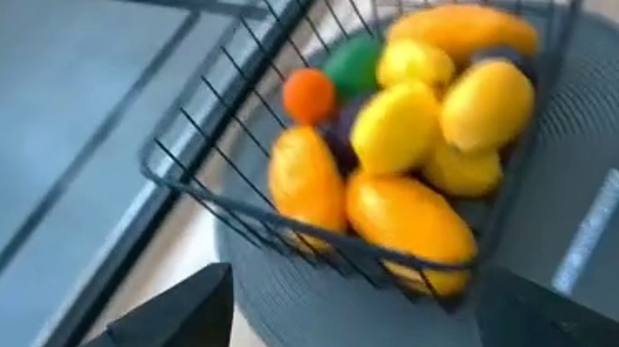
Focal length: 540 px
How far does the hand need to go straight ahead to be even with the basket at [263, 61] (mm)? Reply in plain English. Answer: Counting only the direction the gripper points, the basket at [263, 61] is ahead of the jaw tips by 443 mm.
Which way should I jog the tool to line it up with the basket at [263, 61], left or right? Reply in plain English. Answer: To reach the basket at [263, 61], the hand has to go left.
